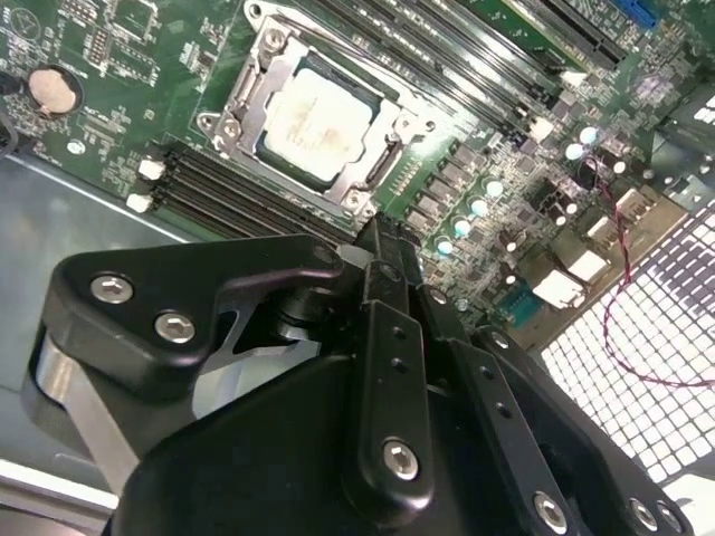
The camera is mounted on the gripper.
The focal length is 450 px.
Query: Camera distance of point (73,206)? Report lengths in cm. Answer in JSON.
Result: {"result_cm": 22}
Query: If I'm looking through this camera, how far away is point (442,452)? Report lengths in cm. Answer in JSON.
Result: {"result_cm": 8}
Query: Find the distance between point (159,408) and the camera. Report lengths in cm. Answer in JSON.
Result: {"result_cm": 7}
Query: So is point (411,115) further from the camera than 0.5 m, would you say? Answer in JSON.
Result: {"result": false}
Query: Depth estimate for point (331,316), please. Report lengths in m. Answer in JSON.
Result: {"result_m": 0.11}
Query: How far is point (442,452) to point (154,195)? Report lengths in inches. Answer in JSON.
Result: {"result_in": 8}
